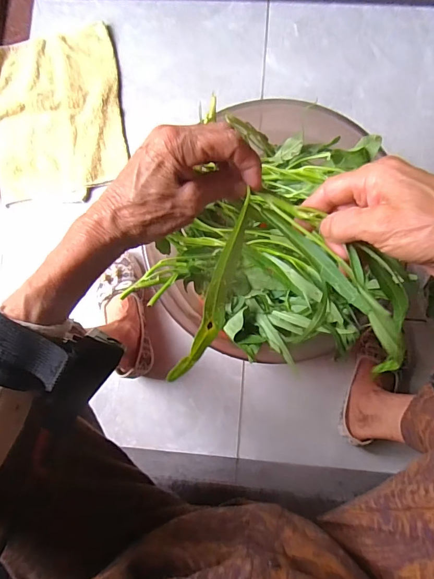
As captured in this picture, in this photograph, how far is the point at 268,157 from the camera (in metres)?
0.502

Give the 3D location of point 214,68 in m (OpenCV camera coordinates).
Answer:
(-0.005, -0.433, 0.763)

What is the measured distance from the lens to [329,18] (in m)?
0.753

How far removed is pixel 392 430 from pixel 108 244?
0.467m

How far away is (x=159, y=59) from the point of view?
0.767m

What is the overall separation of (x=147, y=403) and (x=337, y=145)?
1.698 ft

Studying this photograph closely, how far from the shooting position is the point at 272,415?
69.2 centimetres

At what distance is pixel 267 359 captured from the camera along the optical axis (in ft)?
1.446

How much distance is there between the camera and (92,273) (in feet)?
0.850

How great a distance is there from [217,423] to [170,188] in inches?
21.26

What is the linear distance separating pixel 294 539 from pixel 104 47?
0.867 m

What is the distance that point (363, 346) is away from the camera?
0.646 m

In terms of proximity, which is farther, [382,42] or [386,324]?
[382,42]

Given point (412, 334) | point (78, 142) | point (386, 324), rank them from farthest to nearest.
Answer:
point (78, 142) > point (412, 334) > point (386, 324)

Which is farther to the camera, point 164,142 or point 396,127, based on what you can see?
point 396,127

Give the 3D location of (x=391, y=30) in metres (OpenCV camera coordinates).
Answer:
(0.331, -0.492, 0.739)

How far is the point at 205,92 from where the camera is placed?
75.9cm

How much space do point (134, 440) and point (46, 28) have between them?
82.3 cm

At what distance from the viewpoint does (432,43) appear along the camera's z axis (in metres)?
0.734

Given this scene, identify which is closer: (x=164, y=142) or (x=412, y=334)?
(x=164, y=142)

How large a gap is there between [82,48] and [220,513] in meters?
0.838

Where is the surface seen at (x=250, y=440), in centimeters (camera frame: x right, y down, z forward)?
(5.8, 26.6, 68.6)

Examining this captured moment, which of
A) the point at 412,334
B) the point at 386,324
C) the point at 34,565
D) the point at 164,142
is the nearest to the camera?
the point at 164,142
